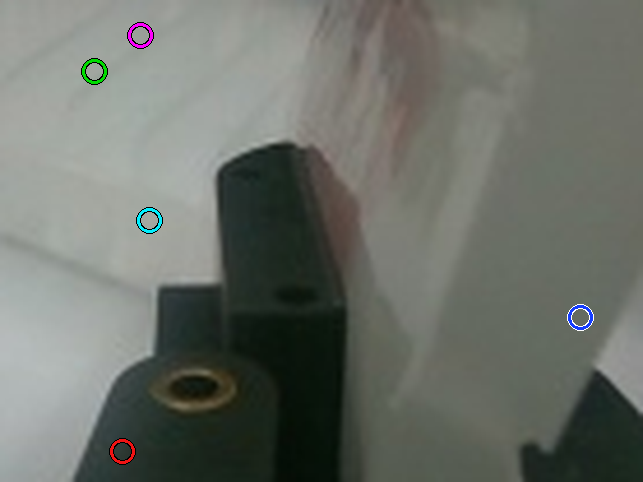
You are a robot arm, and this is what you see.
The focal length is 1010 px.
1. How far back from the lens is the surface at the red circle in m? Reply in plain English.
About 0.067 meters from the camera.
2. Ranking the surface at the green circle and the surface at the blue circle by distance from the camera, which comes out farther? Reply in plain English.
The surface at the green circle is deeper.
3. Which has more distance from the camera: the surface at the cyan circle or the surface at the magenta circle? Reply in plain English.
Looks like the surface at the magenta circle.
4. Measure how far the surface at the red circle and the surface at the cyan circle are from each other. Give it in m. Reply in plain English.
About 0.262 meters apart.
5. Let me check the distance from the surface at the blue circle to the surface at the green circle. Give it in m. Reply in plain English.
I'd say 0.379 meters.
